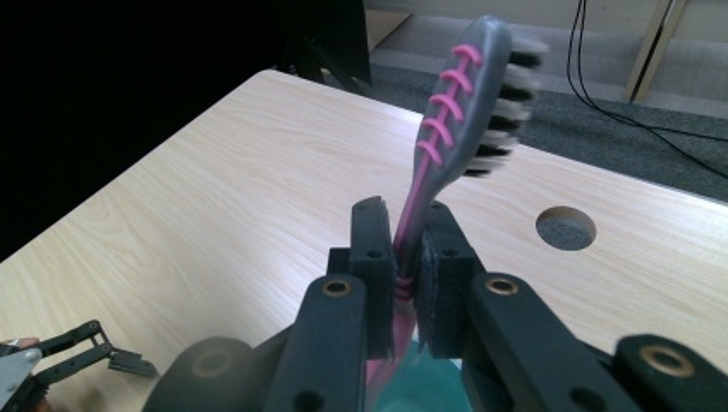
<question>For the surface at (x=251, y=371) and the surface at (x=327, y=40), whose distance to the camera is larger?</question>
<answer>the surface at (x=327, y=40)</answer>
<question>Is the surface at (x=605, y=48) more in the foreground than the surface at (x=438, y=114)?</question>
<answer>no</answer>
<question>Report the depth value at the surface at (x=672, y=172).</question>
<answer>approximately 45.7 in</answer>
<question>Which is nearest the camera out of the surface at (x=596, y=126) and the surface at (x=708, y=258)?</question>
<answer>the surface at (x=708, y=258)</answer>
